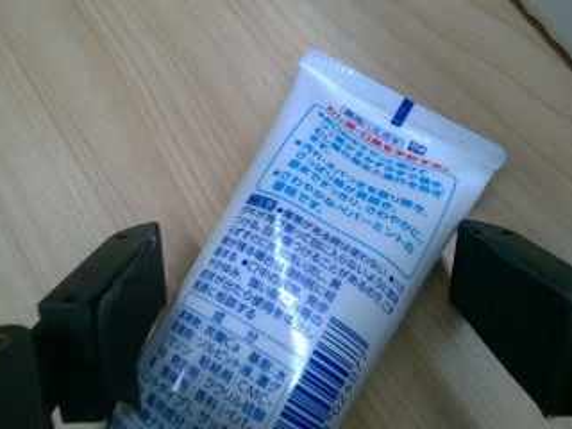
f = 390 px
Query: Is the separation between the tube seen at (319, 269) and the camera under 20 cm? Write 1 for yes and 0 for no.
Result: 1
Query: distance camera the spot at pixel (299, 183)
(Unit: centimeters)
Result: About 9.6 cm.
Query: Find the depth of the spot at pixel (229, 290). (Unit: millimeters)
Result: Approximately 86 mm.
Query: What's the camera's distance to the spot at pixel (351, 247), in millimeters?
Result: 91 mm.
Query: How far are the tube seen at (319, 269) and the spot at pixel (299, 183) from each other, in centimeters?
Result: Straight line: 2.2 cm.
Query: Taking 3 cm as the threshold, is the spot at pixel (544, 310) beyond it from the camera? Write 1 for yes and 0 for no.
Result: 1
